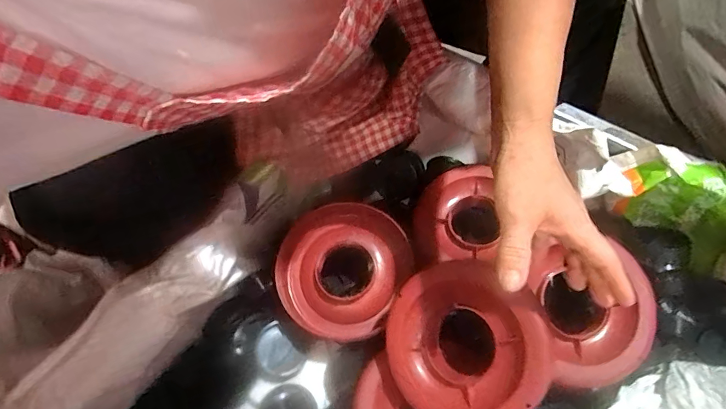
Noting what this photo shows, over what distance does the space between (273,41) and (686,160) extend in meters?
0.455

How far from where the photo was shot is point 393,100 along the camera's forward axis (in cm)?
49.5

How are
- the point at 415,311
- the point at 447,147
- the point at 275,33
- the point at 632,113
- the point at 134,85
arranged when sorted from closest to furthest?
the point at 134,85, the point at 275,33, the point at 415,311, the point at 447,147, the point at 632,113

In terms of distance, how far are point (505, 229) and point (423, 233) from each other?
0.242 metres

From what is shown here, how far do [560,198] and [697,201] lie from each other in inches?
12.28

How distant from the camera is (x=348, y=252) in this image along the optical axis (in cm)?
58.8

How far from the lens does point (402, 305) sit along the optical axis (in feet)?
1.430

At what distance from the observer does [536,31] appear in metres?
0.296

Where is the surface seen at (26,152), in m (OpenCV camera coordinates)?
(-0.165, -0.026, 0.217)

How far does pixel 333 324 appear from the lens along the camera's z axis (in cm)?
51.3

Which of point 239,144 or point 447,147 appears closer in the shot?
point 239,144

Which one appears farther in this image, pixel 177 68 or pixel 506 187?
pixel 506 187

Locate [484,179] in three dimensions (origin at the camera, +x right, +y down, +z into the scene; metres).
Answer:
(0.157, -0.032, 0.534)

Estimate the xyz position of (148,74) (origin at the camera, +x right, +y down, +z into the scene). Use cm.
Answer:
(-11.5, -7.0, 23.4)

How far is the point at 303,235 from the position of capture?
533mm

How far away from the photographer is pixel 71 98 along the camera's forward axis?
213 mm

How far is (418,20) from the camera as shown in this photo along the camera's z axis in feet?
1.506

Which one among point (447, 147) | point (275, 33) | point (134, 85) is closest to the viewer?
point (134, 85)

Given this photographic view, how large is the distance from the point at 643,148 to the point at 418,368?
355mm

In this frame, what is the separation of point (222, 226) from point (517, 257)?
0.923 ft

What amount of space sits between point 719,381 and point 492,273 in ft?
0.791

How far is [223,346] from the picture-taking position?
0.538 meters
